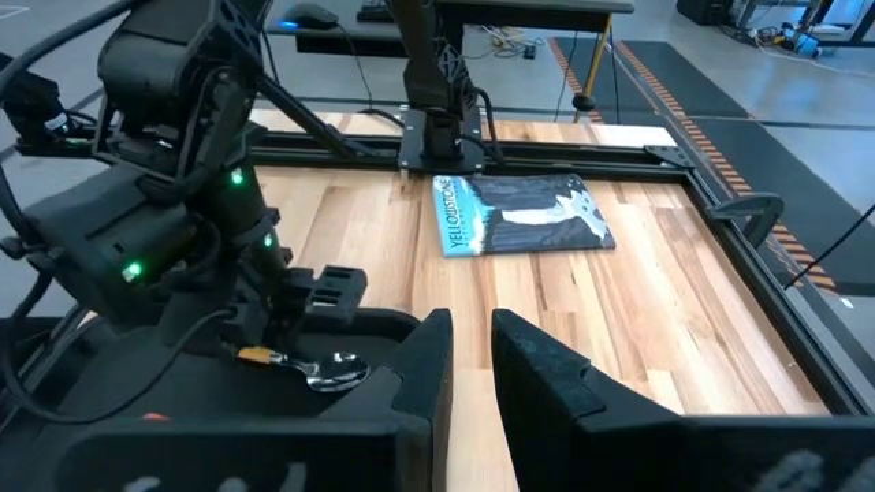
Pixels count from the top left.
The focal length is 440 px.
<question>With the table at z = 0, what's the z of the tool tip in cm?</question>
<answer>28.4</answer>
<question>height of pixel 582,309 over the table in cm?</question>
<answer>0.0</answer>
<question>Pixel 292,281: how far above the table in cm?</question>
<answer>10.5</answer>
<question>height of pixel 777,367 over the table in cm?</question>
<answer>0.0</answer>
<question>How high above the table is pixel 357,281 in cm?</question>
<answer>10.7</answer>
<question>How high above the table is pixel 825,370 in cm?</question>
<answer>1.7</answer>
